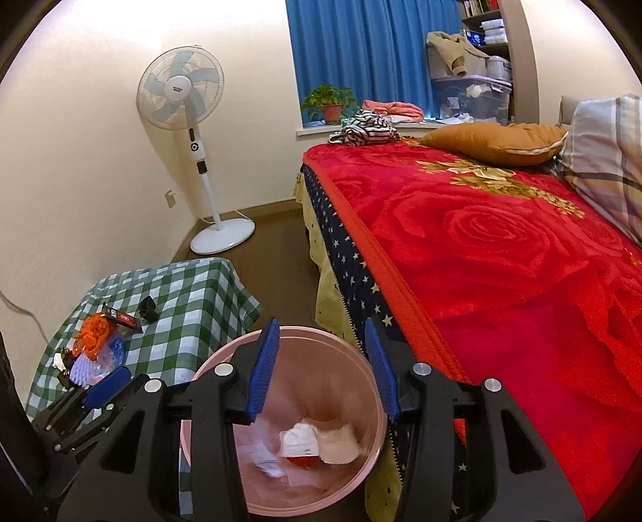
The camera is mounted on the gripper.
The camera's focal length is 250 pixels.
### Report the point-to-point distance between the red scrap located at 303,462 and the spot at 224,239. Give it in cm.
114.6

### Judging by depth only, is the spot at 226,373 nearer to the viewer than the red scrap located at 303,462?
yes

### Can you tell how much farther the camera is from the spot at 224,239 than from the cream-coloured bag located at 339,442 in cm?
89.6

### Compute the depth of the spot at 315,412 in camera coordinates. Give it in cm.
44.8

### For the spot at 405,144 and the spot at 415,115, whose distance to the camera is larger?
spot at 415,115

